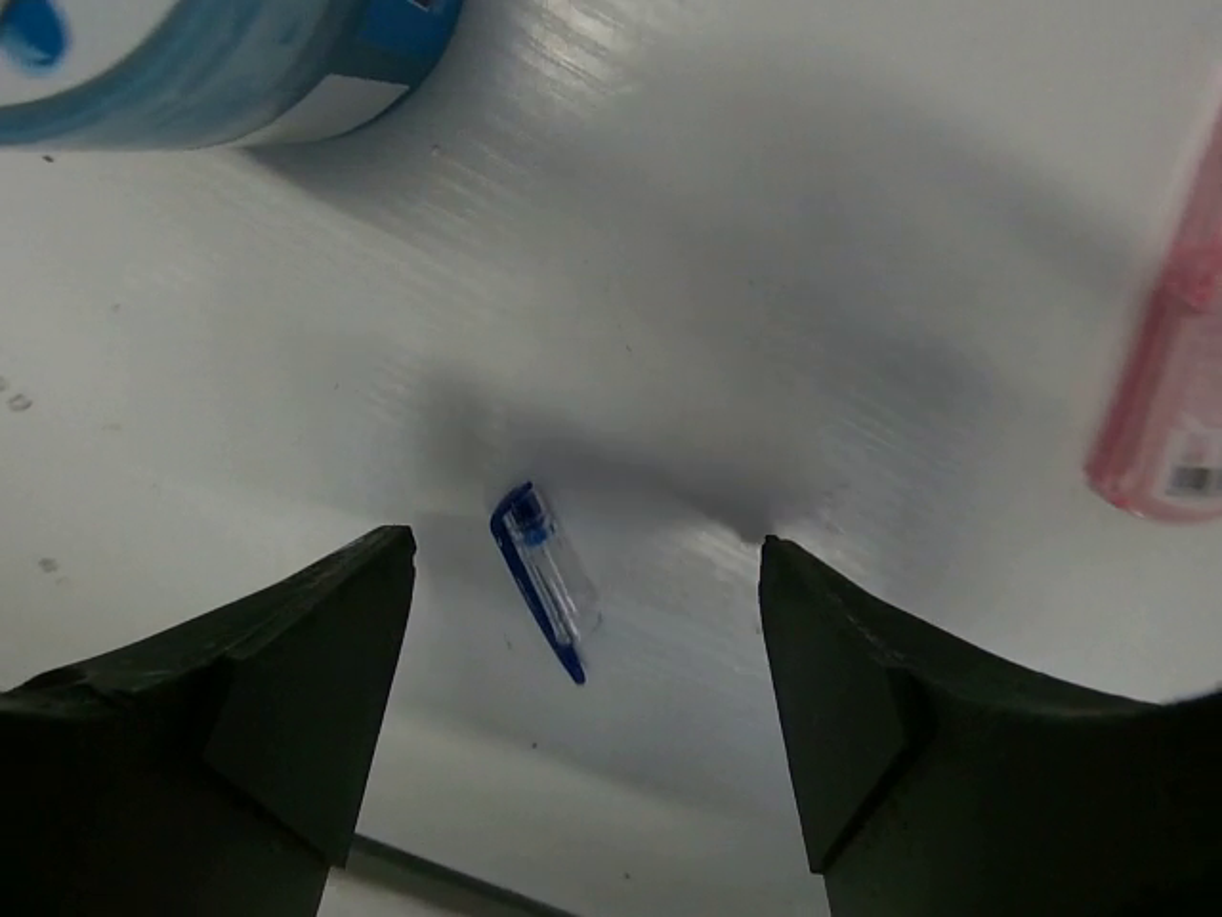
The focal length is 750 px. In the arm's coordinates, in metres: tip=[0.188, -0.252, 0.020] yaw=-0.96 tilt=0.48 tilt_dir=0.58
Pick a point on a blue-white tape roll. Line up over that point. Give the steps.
Blue-white tape roll: pixel (100, 75)
Where the gripper would land: (581, 531)
Offset right in the image: about -0.038 m
Offset up in the image: about 0.080 m
Image right, in the arm's axes = (cos(yaw), sin(yaw)) = (cos(-0.96), sin(-0.96)) = (0.574, -0.819)
Image up, in the arm's axes = (-sin(yaw), cos(yaw)) = (0.819, 0.574)
Move = offset right * image right + offset up * image up = -0.038 * (0.574, -0.819) + 0.080 * (0.819, 0.574) = (0.044, 0.077) m
Target = tip + move = (0.188, -0.252) + (0.044, 0.077) = (0.232, -0.175) m
Length of the move = sqrt(0.044^2 + 0.077^2) = 0.089 m
Lined up to begin with (within 0.02 m)? 0.089 >= 0.02, so no
